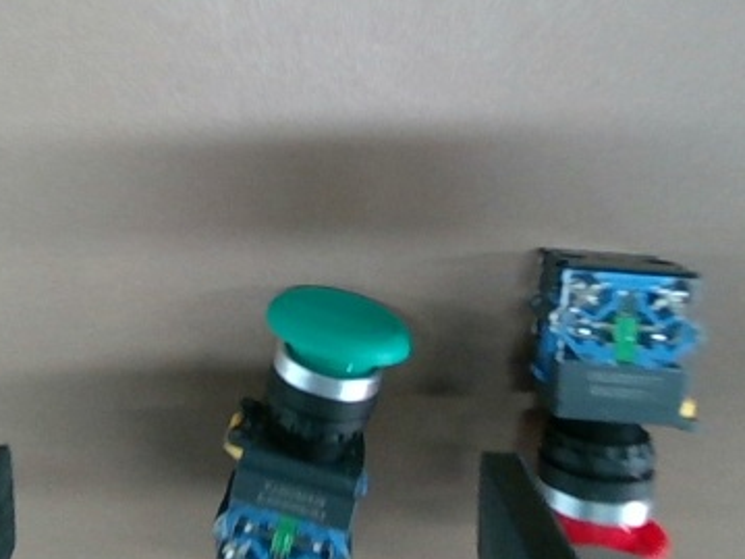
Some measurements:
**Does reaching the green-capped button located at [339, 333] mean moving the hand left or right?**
Right.

